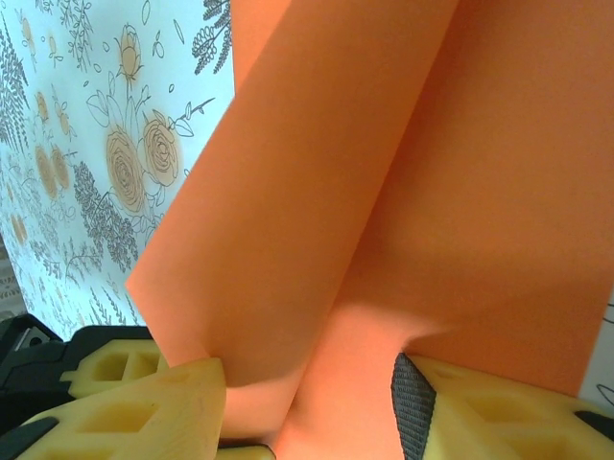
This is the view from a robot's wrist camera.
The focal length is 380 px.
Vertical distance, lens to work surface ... 7.1 cm
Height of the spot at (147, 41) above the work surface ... 0.0 cm
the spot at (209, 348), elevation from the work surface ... 3.3 cm
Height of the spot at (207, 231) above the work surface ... 3.3 cm
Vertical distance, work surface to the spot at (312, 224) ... 1.9 cm
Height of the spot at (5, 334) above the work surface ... 6.1 cm
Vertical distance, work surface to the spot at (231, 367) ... 2.9 cm
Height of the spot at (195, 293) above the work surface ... 3.5 cm
